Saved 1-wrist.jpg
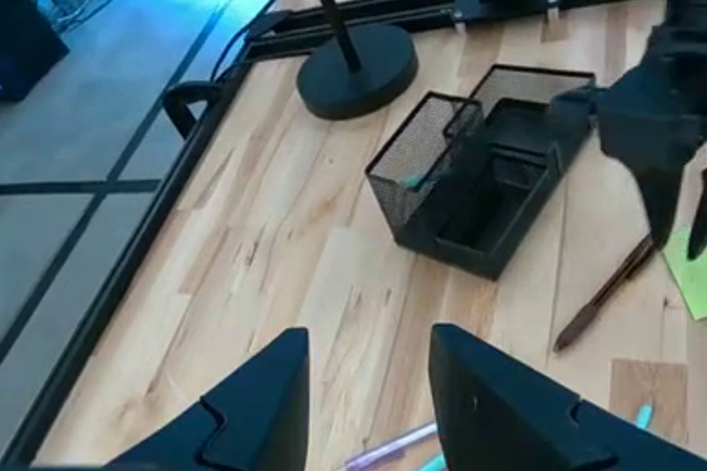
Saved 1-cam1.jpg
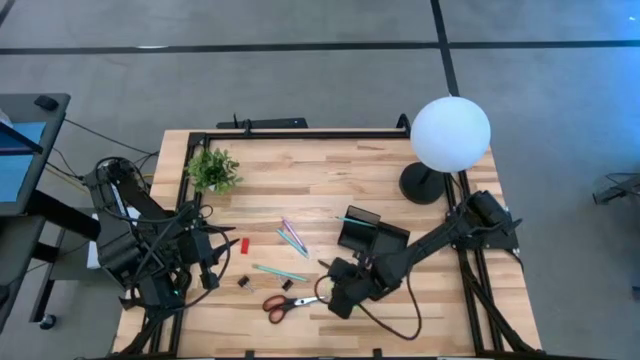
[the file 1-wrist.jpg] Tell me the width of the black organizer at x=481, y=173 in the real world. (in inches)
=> 5.8
